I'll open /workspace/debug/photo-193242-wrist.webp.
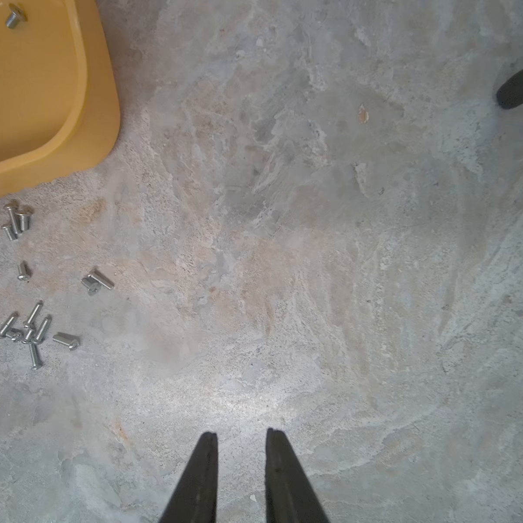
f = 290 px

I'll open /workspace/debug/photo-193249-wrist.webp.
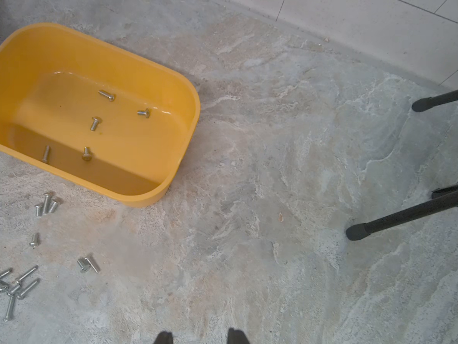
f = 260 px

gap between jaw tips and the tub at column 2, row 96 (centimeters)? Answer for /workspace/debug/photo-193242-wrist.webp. 31.9 cm
